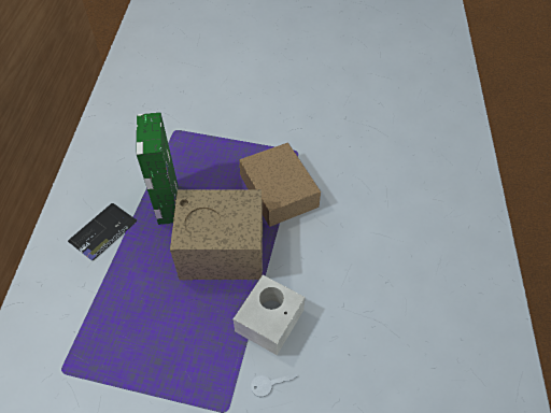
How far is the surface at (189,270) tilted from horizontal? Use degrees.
90
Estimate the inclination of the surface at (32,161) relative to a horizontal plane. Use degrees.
90
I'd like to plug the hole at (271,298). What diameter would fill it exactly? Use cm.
3.1
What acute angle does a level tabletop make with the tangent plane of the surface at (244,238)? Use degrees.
0
